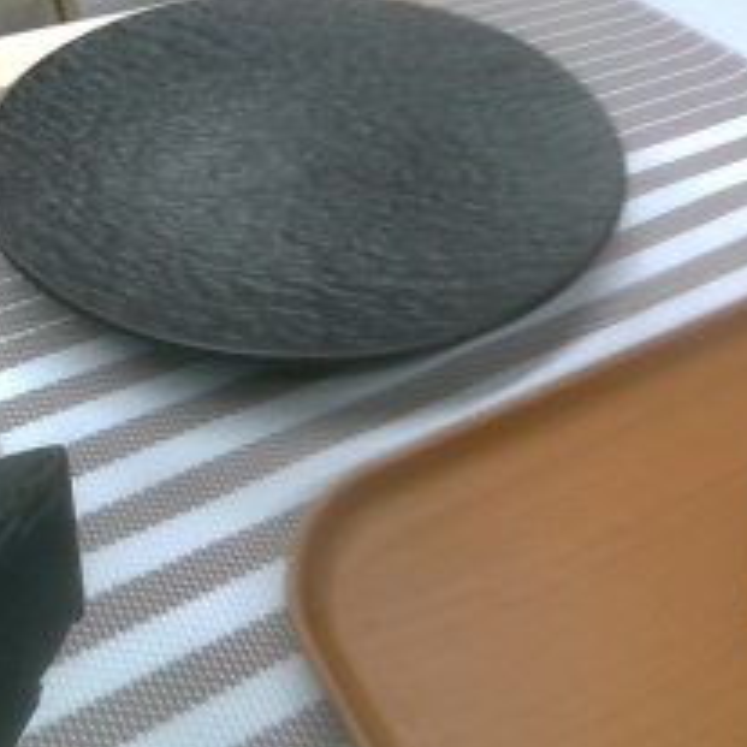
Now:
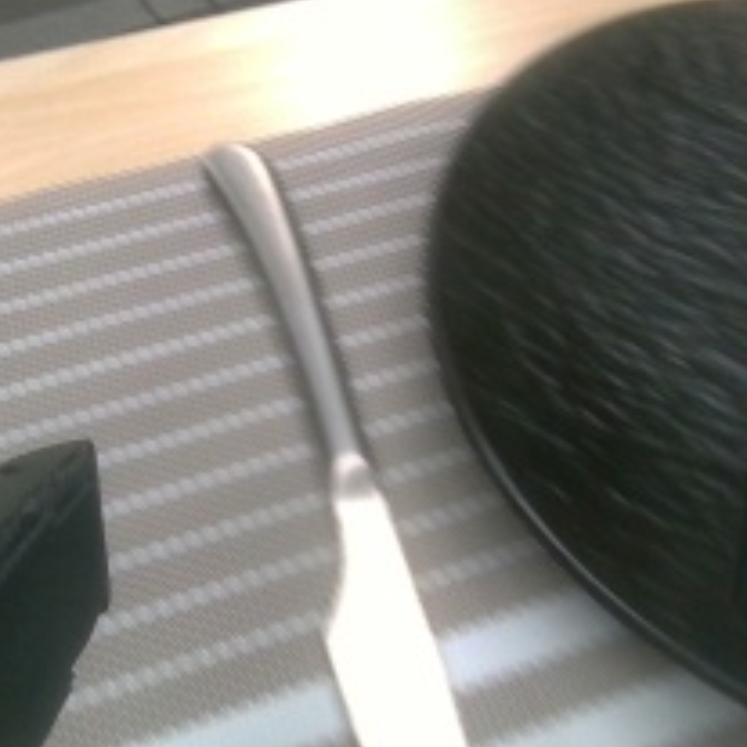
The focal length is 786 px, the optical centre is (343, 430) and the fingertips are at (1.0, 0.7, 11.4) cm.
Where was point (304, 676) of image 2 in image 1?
out of view
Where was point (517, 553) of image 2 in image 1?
[58, 322]
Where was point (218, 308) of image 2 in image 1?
out of view
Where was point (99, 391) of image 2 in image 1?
out of view
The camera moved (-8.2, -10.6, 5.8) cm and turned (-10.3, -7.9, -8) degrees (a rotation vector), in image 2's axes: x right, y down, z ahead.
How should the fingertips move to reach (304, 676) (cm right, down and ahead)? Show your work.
Same point in image 1: out of view, so can't triangulate
Estimated depth ~ 15.5 cm
Right of the camera = (x - centre x) * depth / focal length = (304 - 343) * 15.5 / 786 = -0.8 cm
Down from the camera = (y - centre y) * depth / focal length = (676 - 430) * 15.5 / 786 = 4.9 cm
Offset = (right, down, depth) - fingertips = (-0.8, 4.9, 15.5) - (1.0, 0.7, 11.4) = (-1.8, 4.2, 4.1) cm
Would the fingertips close on that exact spot? no
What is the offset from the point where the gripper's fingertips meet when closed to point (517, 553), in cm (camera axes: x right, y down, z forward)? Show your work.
Same point in image 1: (58, 322)
Lens distortion: small
Without the rotation = (58, 322) rotated by (10.3, 7.9, 8) degrees = (193, 148)
Parallax in y = 148 - 553 = -405 px
Pixels from centre = 148 - 430 = -282 px
Depth = (focal length * move down - pixels from centre * move ahead) / parallax = (786 * (-10.6) - (-282) * 5.8) / (-405) = (-8331.6 - (-1635.6)) / (-405) = -6696 / (-405) = 16.5 cm
Right of the camera = (x - centre x) * depth / focal length = (517 - 343) * 16.5 / 786 = 3.7 cm
Down from the camera = (y - centre y) * depth / focal length = (553 - 430) * 16.5 / 786 = 2.6 cm
Offset = (right, down, depth) - fingertips = (3.7, 2.6, 16.5) - (1.0, 0.7, 11.4) = (2.7, 1.9, 5.1) cm
Would the fingertips close on that exact spot? no
